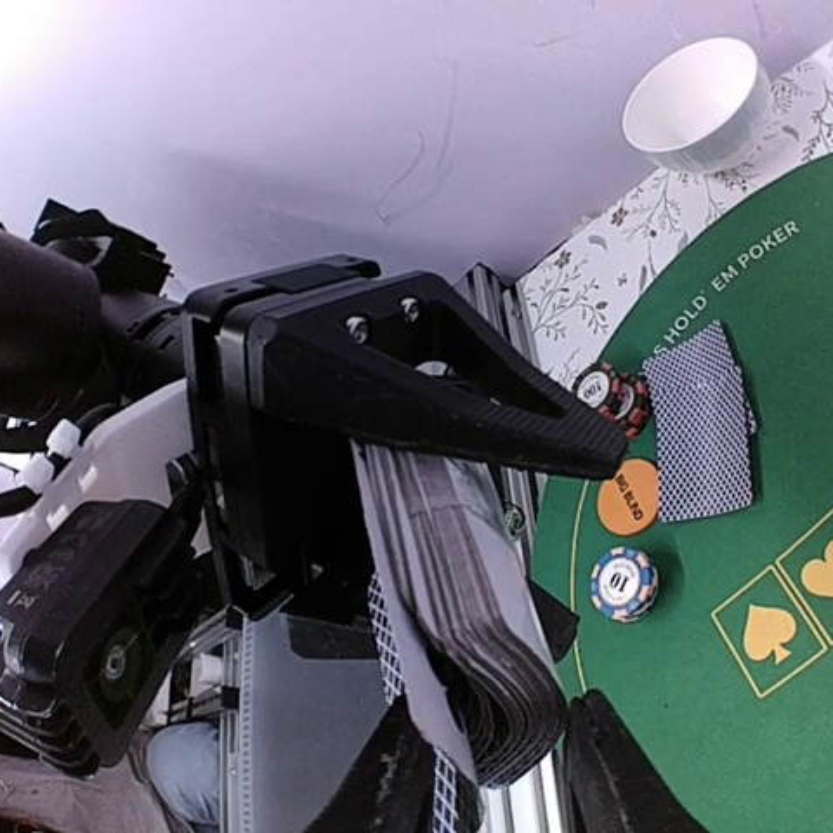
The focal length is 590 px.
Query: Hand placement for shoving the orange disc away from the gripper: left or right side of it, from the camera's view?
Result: left
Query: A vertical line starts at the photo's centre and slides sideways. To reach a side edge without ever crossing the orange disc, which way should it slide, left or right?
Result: left
